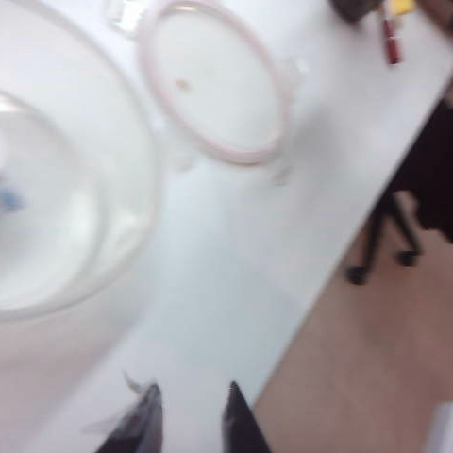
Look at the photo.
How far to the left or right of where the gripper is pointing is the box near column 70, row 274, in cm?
For the box near column 70, row 274: 8.9 centimeters to the left.
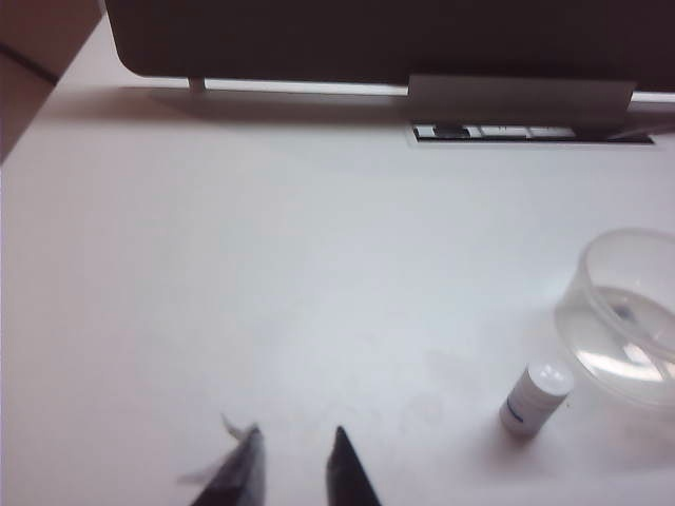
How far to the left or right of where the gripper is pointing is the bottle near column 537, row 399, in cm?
For the bottle near column 537, row 399: 14.1 centimeters to the right.
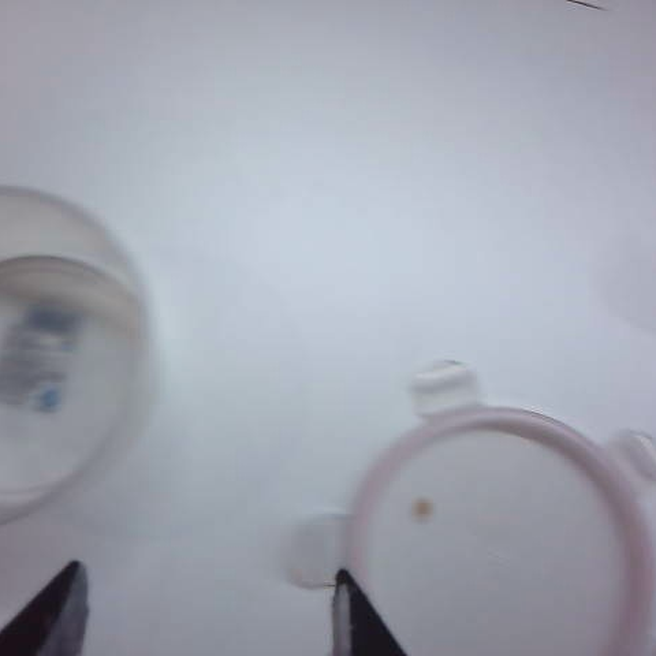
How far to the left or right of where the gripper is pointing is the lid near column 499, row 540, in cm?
For the lid near column 499, row 540: 12.6 centimeters to the right.
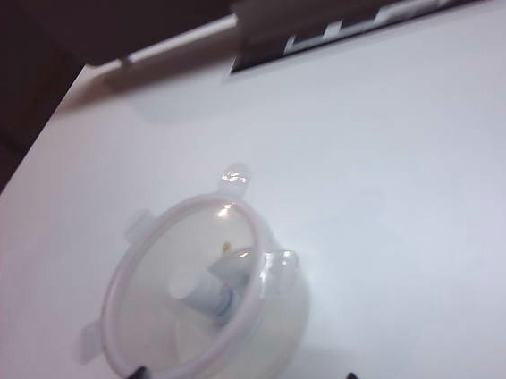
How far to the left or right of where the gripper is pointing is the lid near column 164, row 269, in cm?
For the lid near column 164, row 269: 10.3 centimeters to the left.
